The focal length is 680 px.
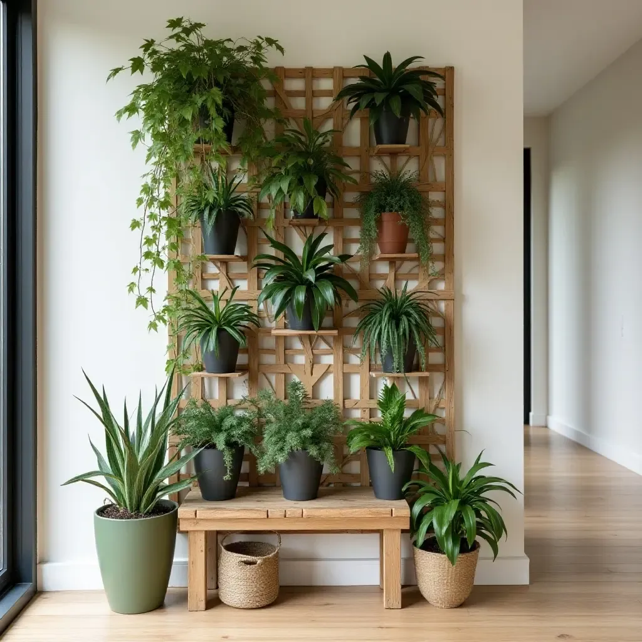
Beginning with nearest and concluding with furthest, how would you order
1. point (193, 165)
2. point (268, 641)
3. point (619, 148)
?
point (268, 641) < point (193, 165) < point (619, 148)

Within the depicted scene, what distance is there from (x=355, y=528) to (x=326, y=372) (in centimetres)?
72

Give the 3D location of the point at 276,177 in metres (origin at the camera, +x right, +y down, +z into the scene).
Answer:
(-0.19, -0.61, 2.86)

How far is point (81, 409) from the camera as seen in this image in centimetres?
306

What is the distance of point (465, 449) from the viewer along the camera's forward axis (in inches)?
122

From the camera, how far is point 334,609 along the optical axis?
9.16 feet

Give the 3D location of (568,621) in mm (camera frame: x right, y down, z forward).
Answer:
(973, 1179, 2660)

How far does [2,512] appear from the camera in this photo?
2906mm

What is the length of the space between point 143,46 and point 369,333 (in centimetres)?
156

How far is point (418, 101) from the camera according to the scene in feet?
9.33

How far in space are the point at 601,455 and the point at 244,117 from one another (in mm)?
4338

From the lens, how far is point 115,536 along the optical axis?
266cm

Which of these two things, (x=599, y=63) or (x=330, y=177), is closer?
(x=330, y=177)

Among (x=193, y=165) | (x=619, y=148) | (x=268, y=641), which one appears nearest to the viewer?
(x=268, y=641)

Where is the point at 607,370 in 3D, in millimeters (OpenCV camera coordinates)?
(2374, 407, 5613)

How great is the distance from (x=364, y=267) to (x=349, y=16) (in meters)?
1.14

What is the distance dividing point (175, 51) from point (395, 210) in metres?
1.15

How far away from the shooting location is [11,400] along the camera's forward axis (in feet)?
9.70

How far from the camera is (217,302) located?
2.94 m

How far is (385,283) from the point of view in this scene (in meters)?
3.11

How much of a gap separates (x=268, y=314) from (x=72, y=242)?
0.94 metres

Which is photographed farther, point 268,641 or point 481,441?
point 481,441

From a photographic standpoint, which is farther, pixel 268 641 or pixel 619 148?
pixel 619 148
